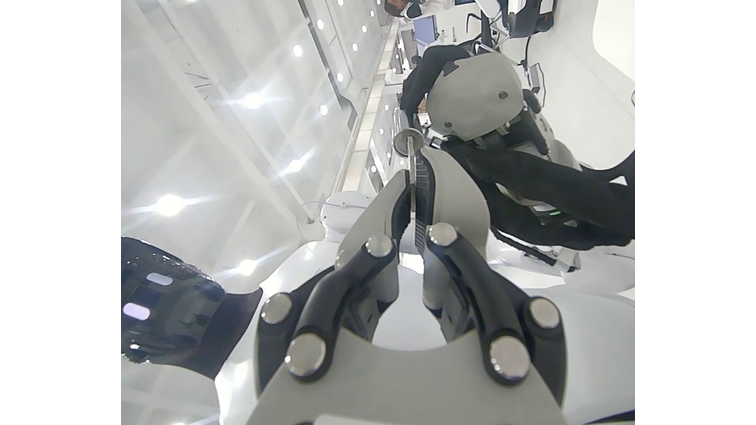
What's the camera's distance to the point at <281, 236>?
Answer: approximately 4.45 m
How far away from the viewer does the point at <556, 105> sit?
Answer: approximately 1.62 m
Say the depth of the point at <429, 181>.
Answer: approximately 0.11 m
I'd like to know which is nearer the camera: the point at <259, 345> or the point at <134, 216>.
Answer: the point at <259, 345>
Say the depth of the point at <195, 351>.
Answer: approximately 0.47 m
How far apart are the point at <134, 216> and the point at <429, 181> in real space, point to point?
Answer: approximately 3.76 m
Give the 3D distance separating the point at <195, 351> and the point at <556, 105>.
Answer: approximately 2.08 m
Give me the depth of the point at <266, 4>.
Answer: approximately 3.95 m
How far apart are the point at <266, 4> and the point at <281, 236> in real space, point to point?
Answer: approximately 3.68 m
